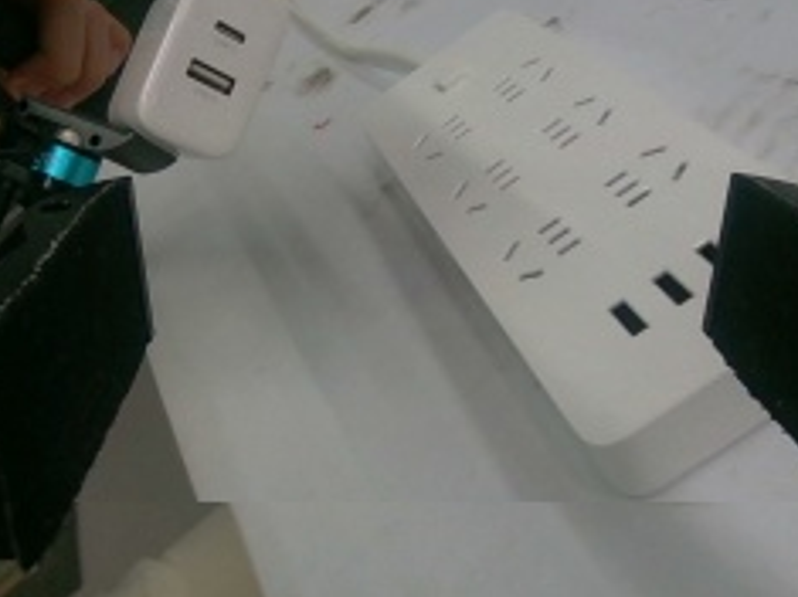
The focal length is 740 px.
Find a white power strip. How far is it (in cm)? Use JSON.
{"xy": [568, 181], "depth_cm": 24.2}
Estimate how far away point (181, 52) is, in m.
0.18
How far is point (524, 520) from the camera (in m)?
0.21
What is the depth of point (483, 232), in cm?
24.9
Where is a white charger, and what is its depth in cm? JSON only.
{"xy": [212, 28], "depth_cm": 18.1}
